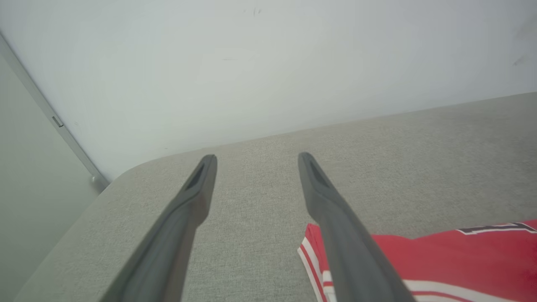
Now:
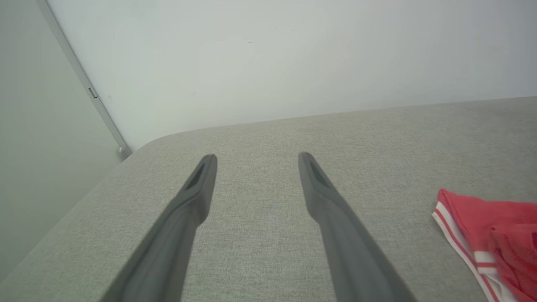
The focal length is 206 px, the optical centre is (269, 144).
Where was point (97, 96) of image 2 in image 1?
[63, 125]
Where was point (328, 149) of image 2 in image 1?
hidden
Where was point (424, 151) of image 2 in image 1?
[408, 169]
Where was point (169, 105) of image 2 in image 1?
[144, 128]
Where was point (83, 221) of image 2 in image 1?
[56, 281]
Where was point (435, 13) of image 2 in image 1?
[404, 22]
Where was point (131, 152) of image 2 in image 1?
[108, 181]
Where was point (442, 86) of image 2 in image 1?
[415, 91]
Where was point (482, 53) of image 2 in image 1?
[449, 57]
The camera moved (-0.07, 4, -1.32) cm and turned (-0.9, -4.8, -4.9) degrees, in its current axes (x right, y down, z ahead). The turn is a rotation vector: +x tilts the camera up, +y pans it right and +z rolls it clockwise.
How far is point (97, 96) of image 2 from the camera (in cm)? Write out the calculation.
In image 1: (63, 125)
Lens distortion: too large to triangulate
Estimated depth ≈ 69.9 cm
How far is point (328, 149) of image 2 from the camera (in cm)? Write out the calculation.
In image 1: hidden, so can't triangulate
Estimated depth ≈ 32.3 cm
